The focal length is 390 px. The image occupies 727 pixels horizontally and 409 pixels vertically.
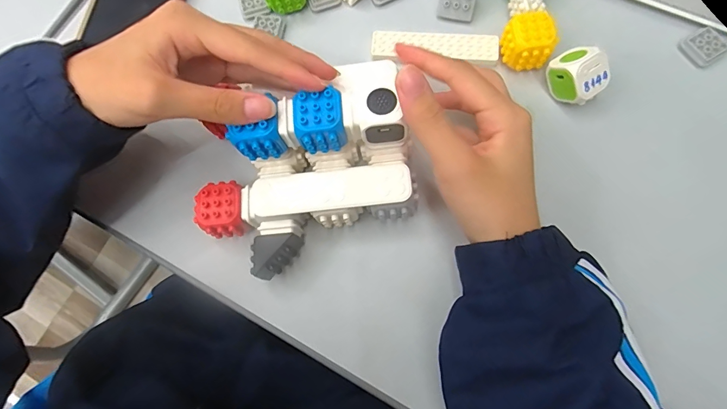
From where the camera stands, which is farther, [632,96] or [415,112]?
[632,96]

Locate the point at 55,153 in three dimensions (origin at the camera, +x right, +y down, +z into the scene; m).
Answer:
(-0.177, -0.029, 0.227)

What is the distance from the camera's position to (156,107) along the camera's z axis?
211 mm

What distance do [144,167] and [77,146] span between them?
3.76 inches

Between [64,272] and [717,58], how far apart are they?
122.1cm

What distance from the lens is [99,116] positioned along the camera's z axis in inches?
8.61

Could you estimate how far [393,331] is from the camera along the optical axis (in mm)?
280

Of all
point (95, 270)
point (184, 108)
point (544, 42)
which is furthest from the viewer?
point (95, 270)

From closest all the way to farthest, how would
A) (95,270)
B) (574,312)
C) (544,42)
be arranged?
(574,312)
(544,42)
(95,270)

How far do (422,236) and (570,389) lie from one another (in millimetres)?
131

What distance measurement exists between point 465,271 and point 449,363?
2.08 inches

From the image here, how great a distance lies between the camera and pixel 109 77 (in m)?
0.212

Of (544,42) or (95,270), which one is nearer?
(544,42)

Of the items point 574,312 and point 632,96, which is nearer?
point 574,312

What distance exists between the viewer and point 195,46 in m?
0.220

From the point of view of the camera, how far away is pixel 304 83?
234 millimetres

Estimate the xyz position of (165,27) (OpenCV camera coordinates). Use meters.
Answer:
(-0.108, -0.097, 0.214)

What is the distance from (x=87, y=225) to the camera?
93.5 cm

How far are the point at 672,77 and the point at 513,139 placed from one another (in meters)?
0.193

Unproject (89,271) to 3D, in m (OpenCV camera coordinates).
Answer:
(-0.669, 0.164, 0.969)

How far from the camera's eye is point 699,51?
298 mm

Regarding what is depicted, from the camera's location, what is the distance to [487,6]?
333mm

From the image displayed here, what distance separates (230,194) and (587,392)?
0.790 feet
